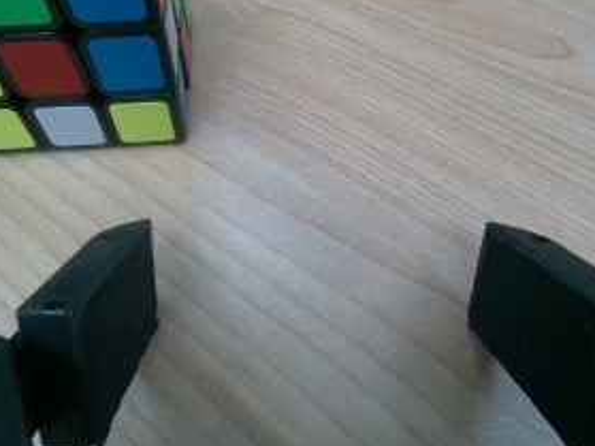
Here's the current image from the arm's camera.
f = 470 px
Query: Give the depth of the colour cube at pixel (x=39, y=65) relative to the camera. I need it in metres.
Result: 0.096 metres
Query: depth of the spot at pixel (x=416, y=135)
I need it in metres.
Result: 0.131 metres
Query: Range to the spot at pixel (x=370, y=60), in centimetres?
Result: 14.5 centimetres
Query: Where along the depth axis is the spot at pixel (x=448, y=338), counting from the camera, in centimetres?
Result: 10.3 centimetres
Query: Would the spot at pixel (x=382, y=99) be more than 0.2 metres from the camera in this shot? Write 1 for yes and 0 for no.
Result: 0
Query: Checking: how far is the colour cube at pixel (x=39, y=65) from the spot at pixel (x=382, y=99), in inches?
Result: 3.5 inches
